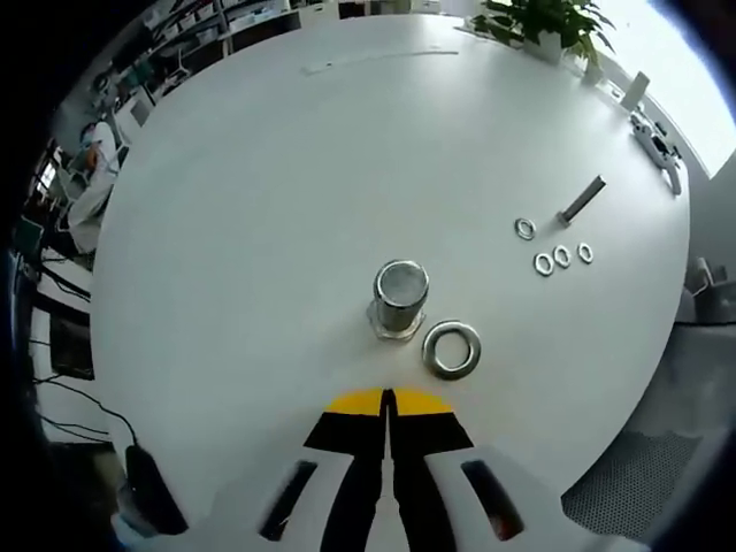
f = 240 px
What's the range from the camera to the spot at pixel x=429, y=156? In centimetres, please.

Approximately 18.2 cm.

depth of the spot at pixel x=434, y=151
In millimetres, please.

Approximately 184 mm.

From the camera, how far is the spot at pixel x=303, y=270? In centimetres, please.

Approximately 15.1 cm.

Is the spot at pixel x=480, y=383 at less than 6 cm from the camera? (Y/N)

N.

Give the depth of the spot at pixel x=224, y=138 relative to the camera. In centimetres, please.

Approximately 20.8 cm.

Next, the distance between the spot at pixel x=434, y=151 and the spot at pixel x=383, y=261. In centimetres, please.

Approximately 11.3 cm.

